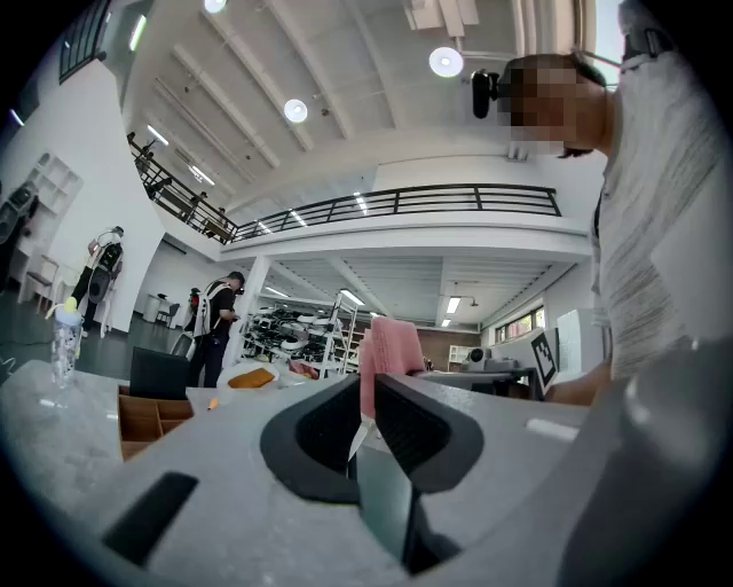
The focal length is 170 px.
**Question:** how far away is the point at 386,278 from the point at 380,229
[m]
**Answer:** 1.650

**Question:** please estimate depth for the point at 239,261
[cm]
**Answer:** 393.6

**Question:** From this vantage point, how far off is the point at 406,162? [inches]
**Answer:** 131.0

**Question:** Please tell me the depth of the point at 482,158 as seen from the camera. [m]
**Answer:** 2.650

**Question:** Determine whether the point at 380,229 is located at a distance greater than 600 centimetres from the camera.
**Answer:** No

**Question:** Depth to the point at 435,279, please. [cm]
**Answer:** 348.5

